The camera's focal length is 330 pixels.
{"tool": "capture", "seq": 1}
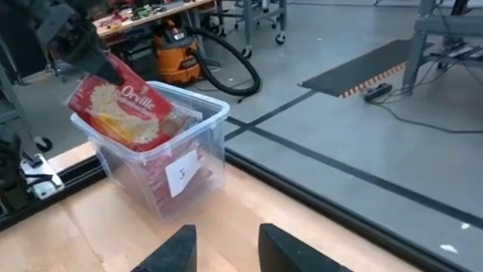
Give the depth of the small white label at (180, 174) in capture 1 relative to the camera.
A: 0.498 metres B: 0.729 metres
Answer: A
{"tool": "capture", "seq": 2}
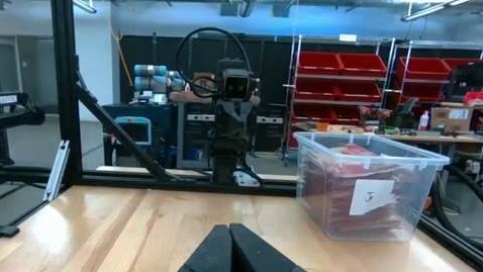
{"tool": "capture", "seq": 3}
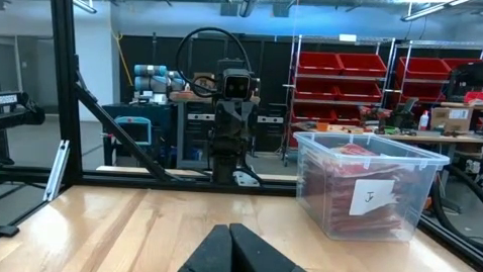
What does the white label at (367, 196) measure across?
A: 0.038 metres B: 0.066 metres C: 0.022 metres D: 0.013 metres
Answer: B
